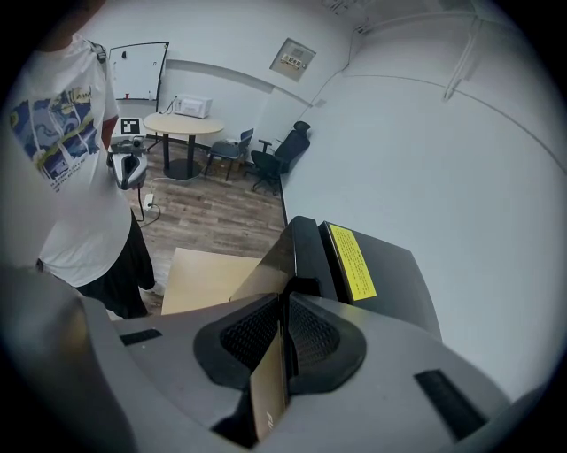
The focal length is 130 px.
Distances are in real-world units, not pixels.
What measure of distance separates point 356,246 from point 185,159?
97.70 inches

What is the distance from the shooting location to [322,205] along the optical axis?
1.29 m

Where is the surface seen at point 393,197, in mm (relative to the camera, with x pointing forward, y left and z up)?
(694, -678, 195)

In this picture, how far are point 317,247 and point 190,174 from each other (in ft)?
6.94

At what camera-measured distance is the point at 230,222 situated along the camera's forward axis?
152.5 cm

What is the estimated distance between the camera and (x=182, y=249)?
0.47m

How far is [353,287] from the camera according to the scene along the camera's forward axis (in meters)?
0.10

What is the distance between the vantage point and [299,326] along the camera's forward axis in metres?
0.09

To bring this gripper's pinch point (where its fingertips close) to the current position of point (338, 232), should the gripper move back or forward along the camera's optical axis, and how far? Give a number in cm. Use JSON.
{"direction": "forward", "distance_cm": 3.6}

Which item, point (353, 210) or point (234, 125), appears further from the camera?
point (234, 125)

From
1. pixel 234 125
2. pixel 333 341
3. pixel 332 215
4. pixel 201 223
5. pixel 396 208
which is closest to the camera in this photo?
pixel 333 341

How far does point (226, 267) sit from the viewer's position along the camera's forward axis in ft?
1.70

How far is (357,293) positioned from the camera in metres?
0.10

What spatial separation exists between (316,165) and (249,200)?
40.70 inches

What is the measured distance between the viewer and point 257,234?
1616mm

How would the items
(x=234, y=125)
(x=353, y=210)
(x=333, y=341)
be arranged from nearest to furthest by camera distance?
1. (x=333, y=341)
2. (x=353, y=210)
3. (x=234, y=125)

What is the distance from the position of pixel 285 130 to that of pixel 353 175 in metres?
1.62

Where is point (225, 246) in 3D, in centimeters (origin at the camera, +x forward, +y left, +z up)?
(133.3, 62.4, -18.4)

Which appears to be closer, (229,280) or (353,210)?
(229,280)

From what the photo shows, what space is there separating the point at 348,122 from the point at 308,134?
802 millimetres

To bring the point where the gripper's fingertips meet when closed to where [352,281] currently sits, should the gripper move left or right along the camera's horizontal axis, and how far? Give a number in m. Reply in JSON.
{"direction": "right", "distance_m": 0.065}

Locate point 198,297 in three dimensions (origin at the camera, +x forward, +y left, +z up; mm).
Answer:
(403, 309, -248)

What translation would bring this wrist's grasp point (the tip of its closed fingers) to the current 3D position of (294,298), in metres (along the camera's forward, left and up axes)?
(-0.013, -0.014, 0.001)

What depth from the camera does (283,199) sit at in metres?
2.15

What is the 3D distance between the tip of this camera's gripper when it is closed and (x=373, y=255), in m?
0.13

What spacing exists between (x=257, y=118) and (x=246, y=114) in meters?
0.18

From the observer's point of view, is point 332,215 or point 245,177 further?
point 245,177
